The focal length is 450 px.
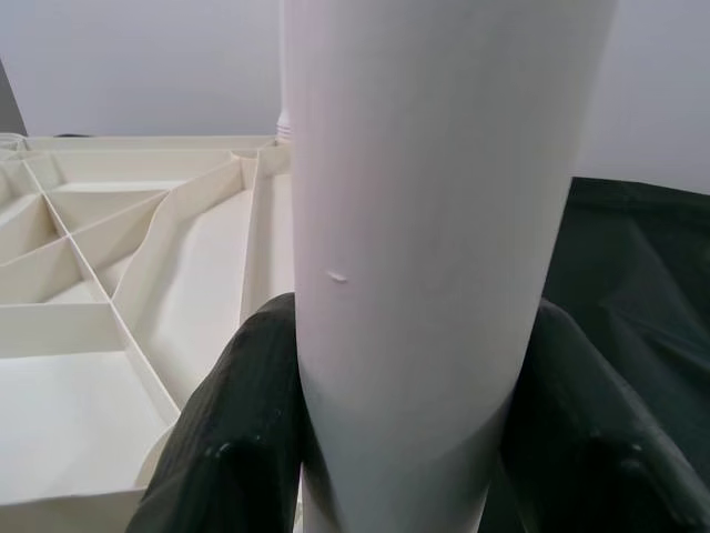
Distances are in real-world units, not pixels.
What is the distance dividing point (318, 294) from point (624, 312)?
303 millimetres

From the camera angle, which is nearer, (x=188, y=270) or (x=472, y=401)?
(x=472, y=401)

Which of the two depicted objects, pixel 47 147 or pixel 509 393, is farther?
pixel 47 147

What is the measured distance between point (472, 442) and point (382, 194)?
1.51 inches

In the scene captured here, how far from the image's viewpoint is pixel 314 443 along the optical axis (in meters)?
0.068

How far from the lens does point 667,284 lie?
1.099 ft

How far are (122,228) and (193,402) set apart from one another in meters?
0.308

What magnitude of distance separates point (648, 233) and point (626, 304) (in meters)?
0.150

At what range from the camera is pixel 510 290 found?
0.183ft

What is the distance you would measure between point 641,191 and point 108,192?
513 mm

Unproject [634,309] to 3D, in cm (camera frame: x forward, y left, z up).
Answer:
(30.3, -18.7, -3.3)

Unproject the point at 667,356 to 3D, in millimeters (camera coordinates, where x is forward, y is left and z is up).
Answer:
(259, -180, -56)

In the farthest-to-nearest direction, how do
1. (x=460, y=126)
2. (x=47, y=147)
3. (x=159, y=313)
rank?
(x=47, y=147), (x=159, y=313), (x=460, y=126)

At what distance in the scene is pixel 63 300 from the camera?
277 millimetres

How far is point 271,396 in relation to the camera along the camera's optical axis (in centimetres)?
5.8

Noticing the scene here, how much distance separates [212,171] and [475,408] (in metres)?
0.402

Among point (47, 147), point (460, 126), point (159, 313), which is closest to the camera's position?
point (460, 126)

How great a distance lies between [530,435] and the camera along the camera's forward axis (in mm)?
63

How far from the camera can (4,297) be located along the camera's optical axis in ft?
0.808

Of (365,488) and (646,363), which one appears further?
(646,363)

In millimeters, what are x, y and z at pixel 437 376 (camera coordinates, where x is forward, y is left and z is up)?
(57, -10, -15)

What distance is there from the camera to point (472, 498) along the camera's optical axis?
0.072 metres

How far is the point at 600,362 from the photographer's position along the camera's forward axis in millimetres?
63
